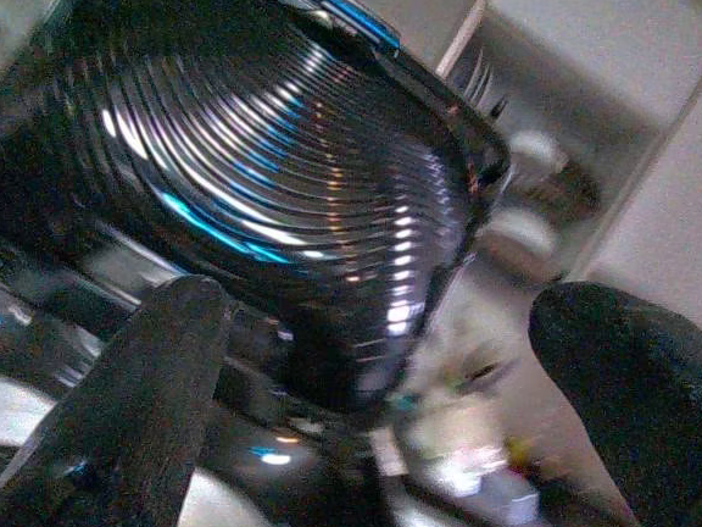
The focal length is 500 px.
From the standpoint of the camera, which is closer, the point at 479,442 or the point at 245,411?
the point at 245,411

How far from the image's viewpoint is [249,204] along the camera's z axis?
0.44m

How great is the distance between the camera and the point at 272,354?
0.46 metres

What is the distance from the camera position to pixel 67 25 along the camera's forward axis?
43.3cm

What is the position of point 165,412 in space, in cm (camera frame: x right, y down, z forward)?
(-2.6, 2.1, 6.9)

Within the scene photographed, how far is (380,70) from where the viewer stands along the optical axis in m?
0.51

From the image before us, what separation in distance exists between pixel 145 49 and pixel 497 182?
38.1cm

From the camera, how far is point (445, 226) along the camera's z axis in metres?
0.51

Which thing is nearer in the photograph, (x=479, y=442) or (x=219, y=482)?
(x=219, y=482)

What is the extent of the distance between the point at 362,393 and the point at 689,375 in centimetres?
42.6

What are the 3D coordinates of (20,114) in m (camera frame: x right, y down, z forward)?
(-0.285, -0.129, 0.418)

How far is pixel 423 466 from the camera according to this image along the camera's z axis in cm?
96.8

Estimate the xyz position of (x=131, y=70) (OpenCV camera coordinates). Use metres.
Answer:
(-0.195, -0.172, 0.432)

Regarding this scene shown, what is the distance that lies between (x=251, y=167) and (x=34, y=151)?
7.24 inches

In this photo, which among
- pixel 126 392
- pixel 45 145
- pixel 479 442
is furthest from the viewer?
pixel 479 442

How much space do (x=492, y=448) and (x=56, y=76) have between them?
1.11 meters

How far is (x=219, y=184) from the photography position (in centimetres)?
44.0

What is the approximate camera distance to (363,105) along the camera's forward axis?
0.49 meters

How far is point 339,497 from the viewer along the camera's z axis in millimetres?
456

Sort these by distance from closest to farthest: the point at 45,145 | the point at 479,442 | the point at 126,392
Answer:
the point at 126,392 → the point at 45,145 → the point at 479,442

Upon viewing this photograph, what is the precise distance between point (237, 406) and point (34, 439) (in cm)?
43.1

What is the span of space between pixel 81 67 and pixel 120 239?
6.04 inches

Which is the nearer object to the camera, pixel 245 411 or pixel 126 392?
pixel 126 392
